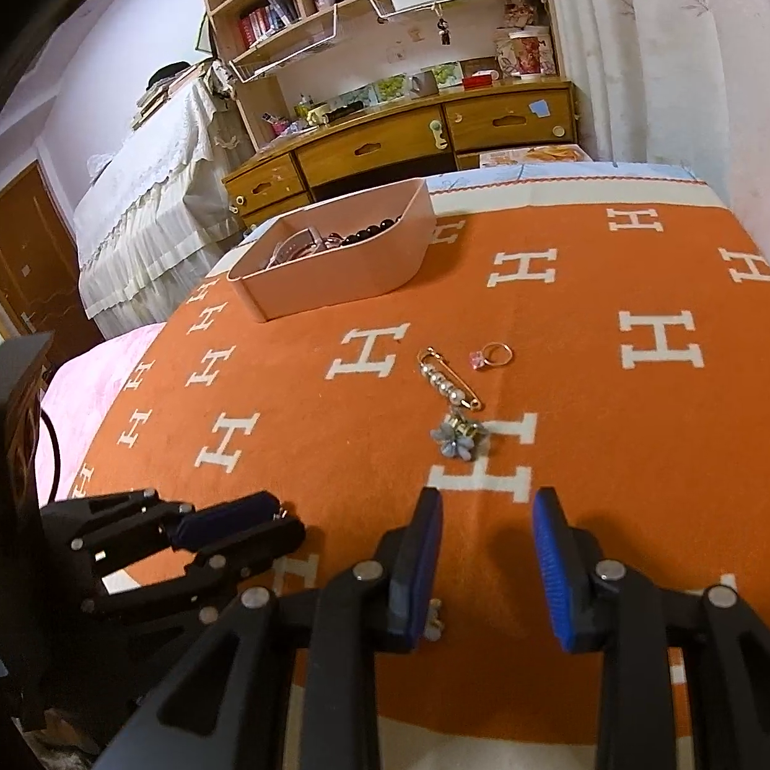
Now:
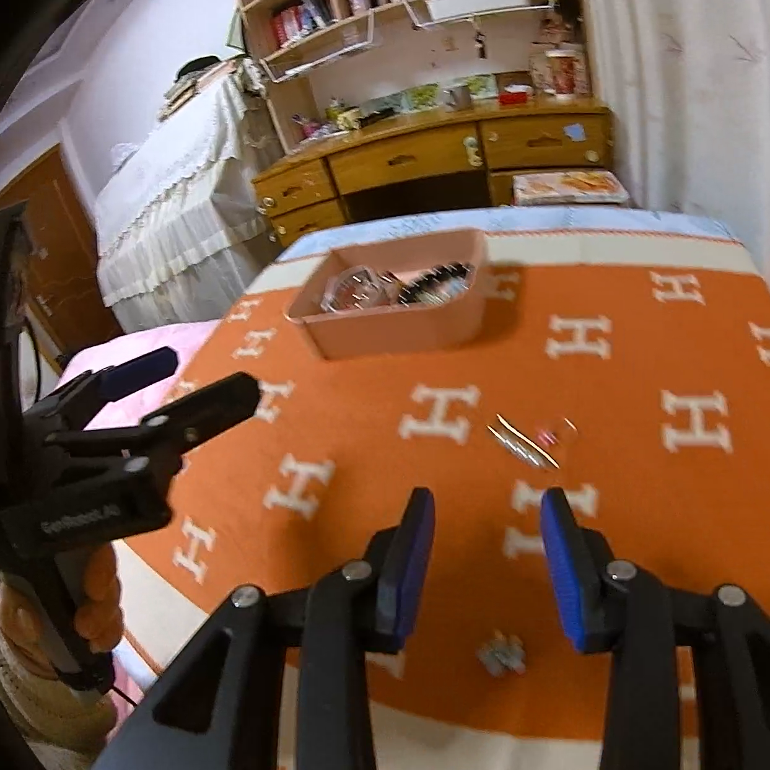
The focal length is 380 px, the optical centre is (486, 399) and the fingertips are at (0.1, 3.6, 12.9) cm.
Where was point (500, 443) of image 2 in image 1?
[428, 373]
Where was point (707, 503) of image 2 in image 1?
[678, 423]
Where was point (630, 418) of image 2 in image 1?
[579, 338]
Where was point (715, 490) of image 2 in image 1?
[686, 408]
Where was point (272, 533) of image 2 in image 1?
[197, 490]
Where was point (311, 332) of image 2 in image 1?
[250, 292]
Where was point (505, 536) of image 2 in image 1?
[426, 473]
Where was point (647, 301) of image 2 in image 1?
[600, 232]
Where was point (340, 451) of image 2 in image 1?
[268, 403]
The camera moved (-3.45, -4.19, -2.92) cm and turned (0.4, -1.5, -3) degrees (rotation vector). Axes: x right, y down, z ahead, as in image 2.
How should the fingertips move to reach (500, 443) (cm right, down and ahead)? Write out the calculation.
In image 1: (428, 373)
Lens distortion: small
Without the rotation = (428, 373) rotated by (-0.4, 1.5, 3) degrees = (440, 373)
Parallax in y = 373 − 443 = -70 px
Pixels from centre = 373 − 399 = -26 px
Depth = (focal length × move down − pixels from centre × move ahead) ÷ parallax = (380 × (-4.19) − (-26) × (-2.92)) ÷ (-70) = (-1592.2 − 75.92) ÷ (-70) = -1668.12 ÷ (-70) = 23.8 cm
Right of the camera = (x − centre x) × depth ÷ focal length = (500 − 486) × 23.8 ÷ 380 = 0.9 cm
Down from the camera = (y − centre y) × depth ÷ focal length = (443 − 399) × 23.8 ÷ 380 = 2.8 cm
From the fingertips = (right, down, depth) − fingertips = (0.9, 2.8, 23.8) − (0.1, 3.6, 12.9) = (0.8, -0.8, 10.9) cm
Between the fingers? no
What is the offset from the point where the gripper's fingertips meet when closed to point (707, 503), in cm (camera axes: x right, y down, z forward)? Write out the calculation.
In image 1: (678, 423)
Lens distortion: too large to triangulate
Depth ≈ 18.5 cm
Right of the camera ≈ 12.6 cm
Down from the camera ≈ 5.9 cm
From the fingertips = (right, down, depth) − fingertips = (12.6, 5.9, 18.5) − (0.1, 3.6, 12.9) = (12.5, 2.3, 5.6) cm
Between the fingers? no
